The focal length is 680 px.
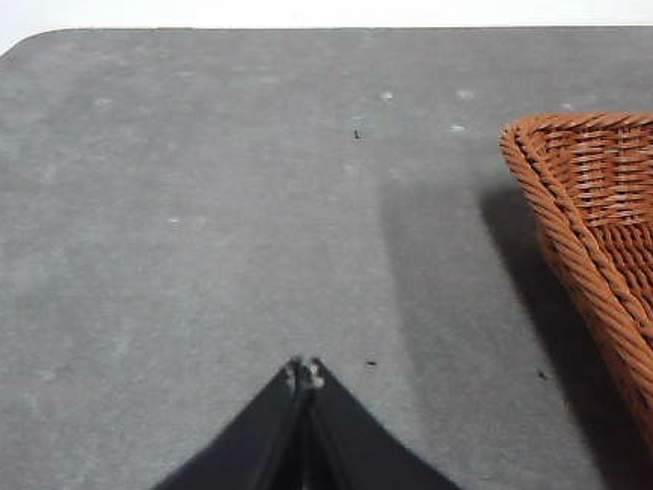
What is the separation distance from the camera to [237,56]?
25.71 inches

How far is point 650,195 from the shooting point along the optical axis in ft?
1.259

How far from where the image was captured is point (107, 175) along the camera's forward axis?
44.4 cm

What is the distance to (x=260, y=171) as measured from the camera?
17.81 inches

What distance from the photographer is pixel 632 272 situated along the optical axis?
348 millimetres

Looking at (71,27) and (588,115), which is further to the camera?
(71,27)

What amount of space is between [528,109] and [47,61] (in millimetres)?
441

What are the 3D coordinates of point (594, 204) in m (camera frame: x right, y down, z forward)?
(0.147, -0.022, 0.382)

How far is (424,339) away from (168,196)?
7.58 inches

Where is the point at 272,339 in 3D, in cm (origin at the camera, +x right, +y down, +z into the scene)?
(-2.5, 4.4, 31.3)

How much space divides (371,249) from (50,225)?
0.609 feet

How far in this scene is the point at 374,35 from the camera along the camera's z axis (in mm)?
709

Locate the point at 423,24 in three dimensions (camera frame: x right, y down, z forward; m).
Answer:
(0.101, -0.232, 0.727)

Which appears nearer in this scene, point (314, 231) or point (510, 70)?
point (314, 231)

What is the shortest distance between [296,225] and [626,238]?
179 millimetres

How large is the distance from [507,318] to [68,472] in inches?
7.99

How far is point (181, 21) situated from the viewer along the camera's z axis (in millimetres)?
712

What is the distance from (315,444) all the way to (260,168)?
0.364 meters

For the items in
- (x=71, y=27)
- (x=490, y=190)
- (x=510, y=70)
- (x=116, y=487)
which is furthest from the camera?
(x=71, y=27)

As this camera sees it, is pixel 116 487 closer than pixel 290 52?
Yes

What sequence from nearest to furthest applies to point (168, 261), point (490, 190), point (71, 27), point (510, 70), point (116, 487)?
1. point (116, 487)
2. point (168, 261)
3. point (490, 190)
4. point (510, 70)
5. point (71, 27)

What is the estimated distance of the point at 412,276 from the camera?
14.03 inches

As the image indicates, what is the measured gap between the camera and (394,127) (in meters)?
0.514
